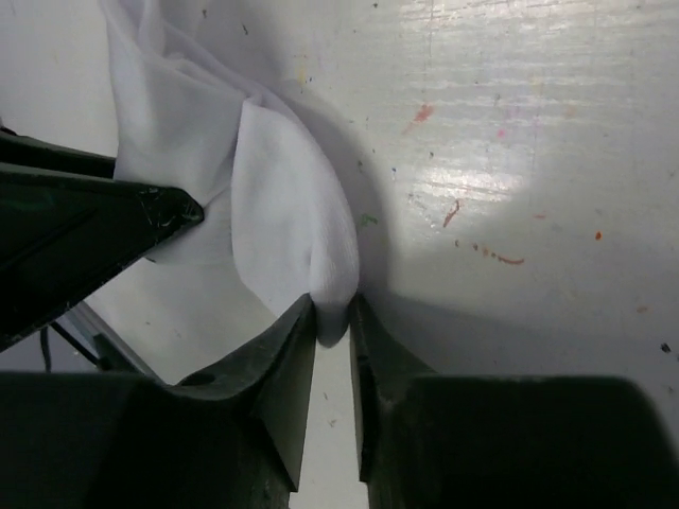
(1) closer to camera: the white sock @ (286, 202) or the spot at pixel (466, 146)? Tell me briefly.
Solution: Going with the spot at pixel (466, 146).
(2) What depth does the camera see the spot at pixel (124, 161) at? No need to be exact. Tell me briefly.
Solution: 0.15 m from the camera.
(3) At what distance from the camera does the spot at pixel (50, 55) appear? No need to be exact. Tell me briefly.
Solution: 0.29 m or so.
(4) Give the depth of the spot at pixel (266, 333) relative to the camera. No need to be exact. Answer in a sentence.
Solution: I'd say 0.10 m.
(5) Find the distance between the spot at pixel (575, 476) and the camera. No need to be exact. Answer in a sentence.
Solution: Its depth is about 0.03 m.
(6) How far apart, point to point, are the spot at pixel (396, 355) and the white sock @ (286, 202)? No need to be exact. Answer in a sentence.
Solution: I'd say 0.08 m.
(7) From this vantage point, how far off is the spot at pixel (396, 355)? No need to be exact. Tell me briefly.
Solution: Around 0.09 m.
